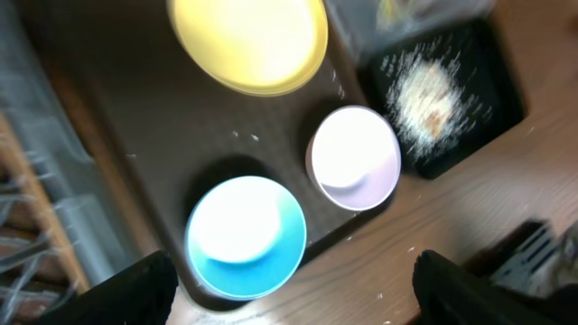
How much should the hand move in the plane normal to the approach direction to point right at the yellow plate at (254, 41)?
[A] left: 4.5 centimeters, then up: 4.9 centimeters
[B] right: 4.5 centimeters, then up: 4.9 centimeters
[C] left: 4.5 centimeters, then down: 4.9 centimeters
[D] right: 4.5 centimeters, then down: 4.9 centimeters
A
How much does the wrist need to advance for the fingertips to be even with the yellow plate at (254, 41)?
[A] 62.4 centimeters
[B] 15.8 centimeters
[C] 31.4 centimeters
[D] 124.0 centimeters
C
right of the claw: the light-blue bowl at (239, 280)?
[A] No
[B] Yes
A
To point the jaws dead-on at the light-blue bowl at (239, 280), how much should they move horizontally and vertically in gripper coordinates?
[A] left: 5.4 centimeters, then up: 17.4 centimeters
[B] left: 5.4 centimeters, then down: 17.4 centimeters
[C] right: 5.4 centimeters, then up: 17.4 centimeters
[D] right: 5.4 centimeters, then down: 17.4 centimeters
B
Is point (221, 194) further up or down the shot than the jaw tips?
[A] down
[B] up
B
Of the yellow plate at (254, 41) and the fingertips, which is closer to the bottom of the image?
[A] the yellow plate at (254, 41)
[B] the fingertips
B
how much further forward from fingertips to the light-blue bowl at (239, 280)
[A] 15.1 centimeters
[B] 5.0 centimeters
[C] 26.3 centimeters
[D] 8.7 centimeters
A
